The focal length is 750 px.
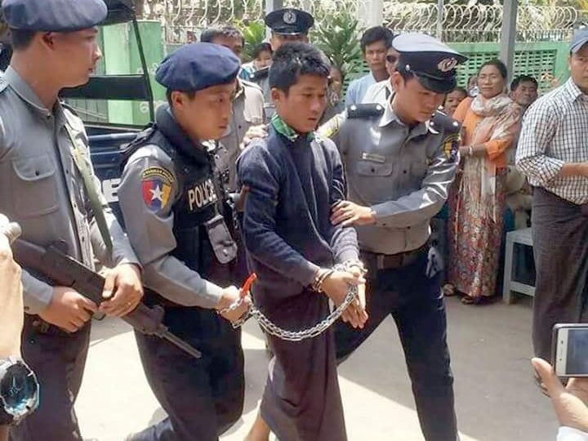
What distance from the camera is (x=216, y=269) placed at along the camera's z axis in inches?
93.4

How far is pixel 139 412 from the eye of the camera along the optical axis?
3525 mm

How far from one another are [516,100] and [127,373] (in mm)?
3301

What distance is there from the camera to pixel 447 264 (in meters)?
5.36

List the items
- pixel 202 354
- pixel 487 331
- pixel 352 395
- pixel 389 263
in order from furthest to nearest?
pixel 487 331, pixel 352 395, pixel 389 263, pixel 202 354

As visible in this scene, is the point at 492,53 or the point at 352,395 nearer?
the point at 352,395

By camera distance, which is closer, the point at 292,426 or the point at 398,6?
the point at 292,426

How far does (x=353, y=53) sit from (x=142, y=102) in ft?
9.19

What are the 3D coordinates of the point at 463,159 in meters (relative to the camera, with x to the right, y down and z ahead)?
(1.16, -0.42, 5.14)

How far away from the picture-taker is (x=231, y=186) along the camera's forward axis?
3.49m

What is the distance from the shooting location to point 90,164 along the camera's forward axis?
2.28 meters

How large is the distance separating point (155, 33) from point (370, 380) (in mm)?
3951

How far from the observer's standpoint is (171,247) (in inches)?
87.2

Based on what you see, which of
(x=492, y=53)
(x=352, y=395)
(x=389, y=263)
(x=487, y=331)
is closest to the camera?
(x=389, y=263)

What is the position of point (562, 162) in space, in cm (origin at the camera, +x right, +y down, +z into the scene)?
(123, -27, 344)

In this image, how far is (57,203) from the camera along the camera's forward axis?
2088 mm

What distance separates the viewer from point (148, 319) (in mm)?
2184

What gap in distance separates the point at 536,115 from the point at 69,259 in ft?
7.75

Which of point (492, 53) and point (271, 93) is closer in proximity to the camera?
point (271, 93)

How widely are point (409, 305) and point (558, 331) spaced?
1402 millimetres

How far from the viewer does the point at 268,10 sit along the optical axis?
560 centimetres

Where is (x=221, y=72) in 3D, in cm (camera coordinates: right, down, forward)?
(-22, -44, 224)

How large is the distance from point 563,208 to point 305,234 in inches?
63.8
